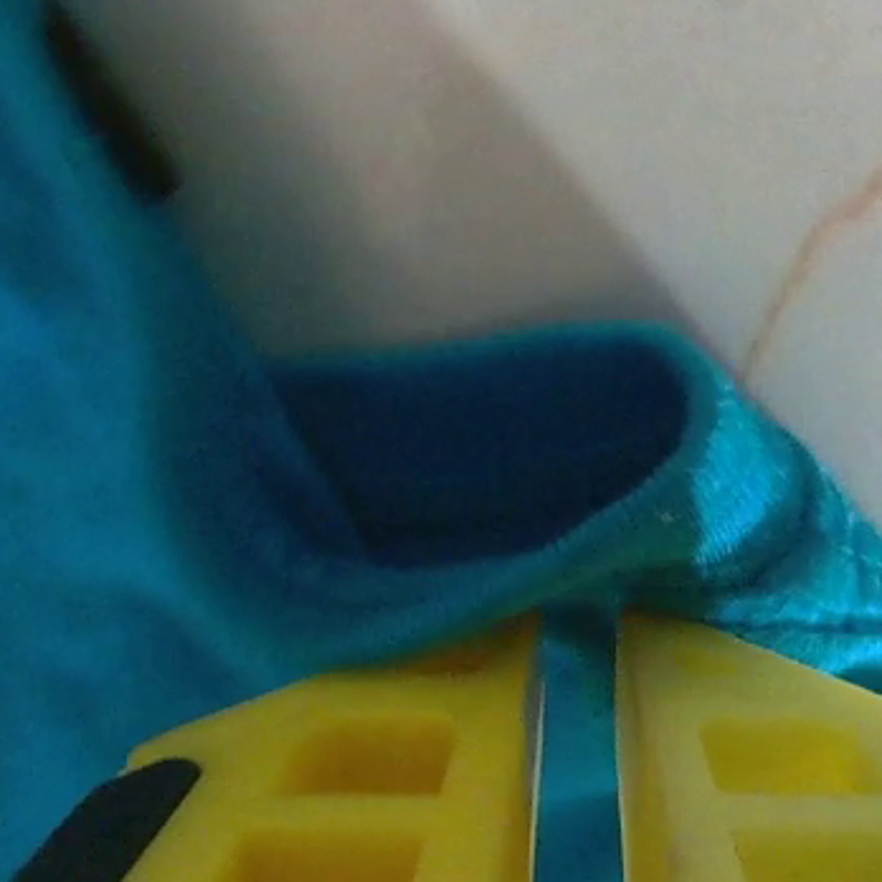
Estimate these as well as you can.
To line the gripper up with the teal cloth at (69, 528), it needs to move 5 centimetres left.
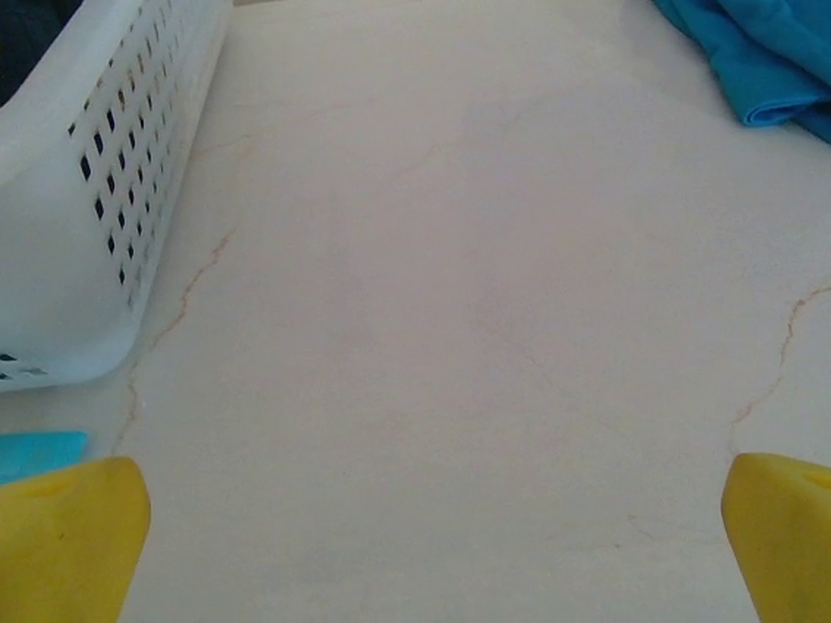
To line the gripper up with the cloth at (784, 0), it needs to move 17 centimetres right.
